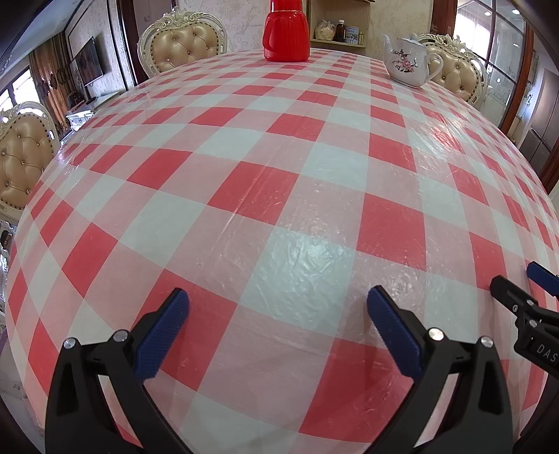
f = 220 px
(1) Depth to the surface at (447,280), please. Answer in a sentence.
Solution: Relative to the camera, the surface at (447,280) sits at a depth of 116 millimetres.
(2) Let me know the depth of the surface at (158,148). Answer in a sentence.
Solution: As far as I can tell, the surface at (158,148) is 210 millimetres from the camera.
(3) What's the as-the-crow-flies distance from the surface at (341,139) to the surface at (447,280)? Answer in a sentence.
Solution: The surface at (341,139) and the surface at (447,280) sit about 174 millimetres from each other.
